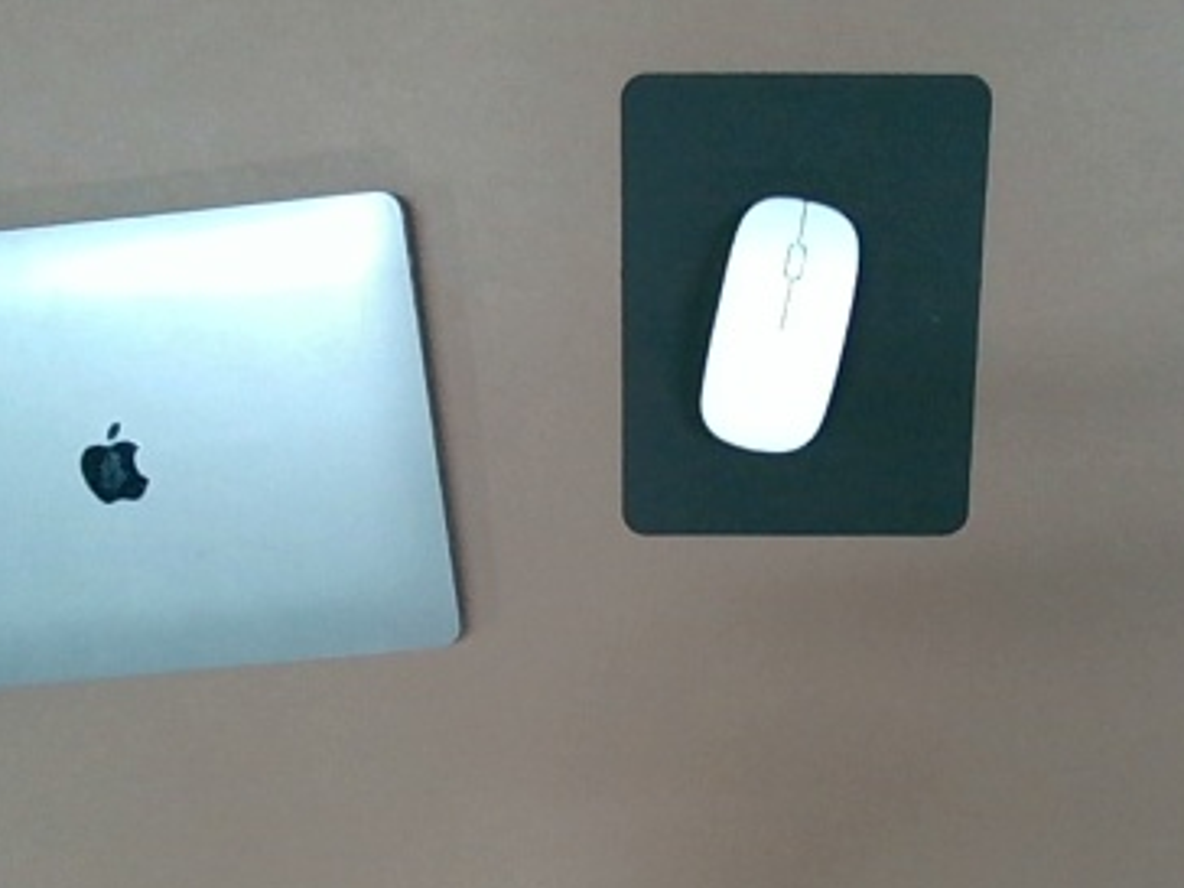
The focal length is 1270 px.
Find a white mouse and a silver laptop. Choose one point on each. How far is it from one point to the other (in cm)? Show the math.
White mouse: pixel (782, 313), depth ≈ 55.4 cm
Silver laptop: pixel (118, 447), depth ≈ 58.3 cm
Gap in the image plane ≈ 31.0 cm
Depth gap = 58.3 - 55.4 = 2.9 cm
Distance = √(gap in the image plane² + depth gap²) = √(31.0² + 2.9²) = 31.1 cm
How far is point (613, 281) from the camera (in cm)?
57.6
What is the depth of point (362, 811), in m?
0.638
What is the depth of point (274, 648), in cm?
61.1
